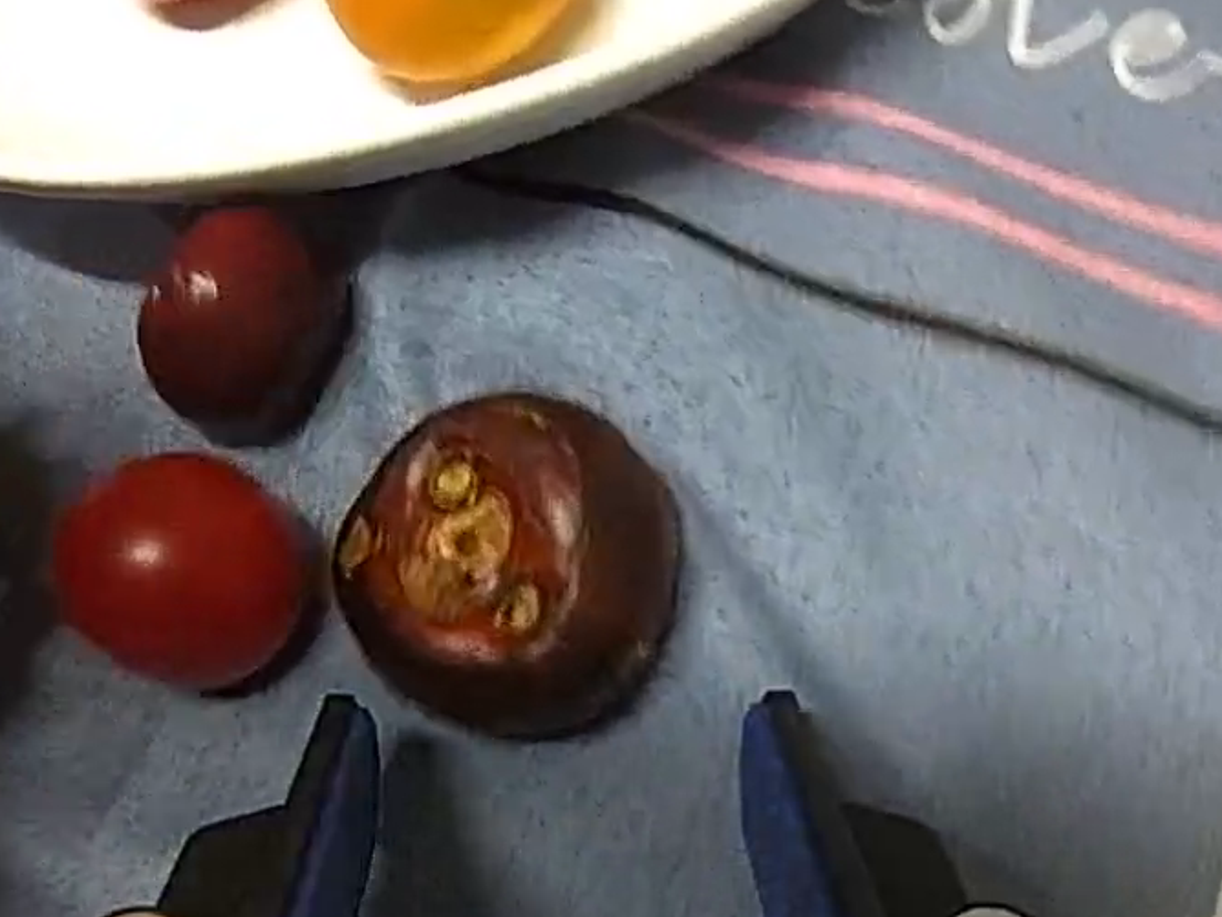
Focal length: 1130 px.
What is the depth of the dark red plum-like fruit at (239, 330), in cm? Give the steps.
Physical size ~ 3.1 cm
Edge pixels: (188, 421), (299, 226)
Size in pixels = sqrt((299 - 188)**2 + (421 - 226)**2) = 224 px
Distance = focal length * physical size / size in pixels = 1130 * 3.1 / 224 = 15.6 cm
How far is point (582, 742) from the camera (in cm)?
13.3
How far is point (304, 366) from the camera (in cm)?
15.4
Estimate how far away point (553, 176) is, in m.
0.174
